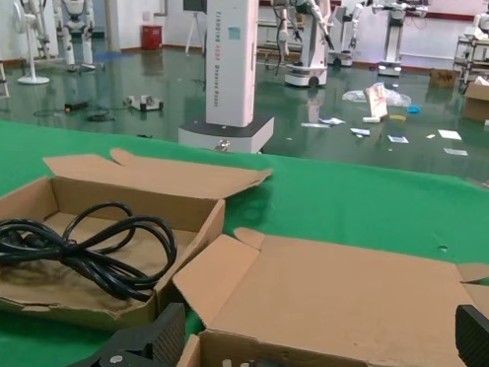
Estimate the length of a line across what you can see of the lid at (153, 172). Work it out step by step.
Physical size ≈ 30.5 cm
Endpoints: (44, 157), (250, 186)
Size in the image = √((250 − 44)² + (186 − 157)²) = 208 px
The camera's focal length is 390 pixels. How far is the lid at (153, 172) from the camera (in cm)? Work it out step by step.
Distance = focal length × physical size ÷ size in the image = 390 × 30.5 ÷ 208 = 57.2 cm
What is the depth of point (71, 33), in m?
5.576
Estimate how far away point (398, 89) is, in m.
5.915
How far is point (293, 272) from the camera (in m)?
0.411
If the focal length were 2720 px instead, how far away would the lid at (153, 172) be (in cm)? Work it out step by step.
Distance = focal length × physical size ÷ size in the image = 2720 × 30.5 ÷ 208 = 398.8 cm
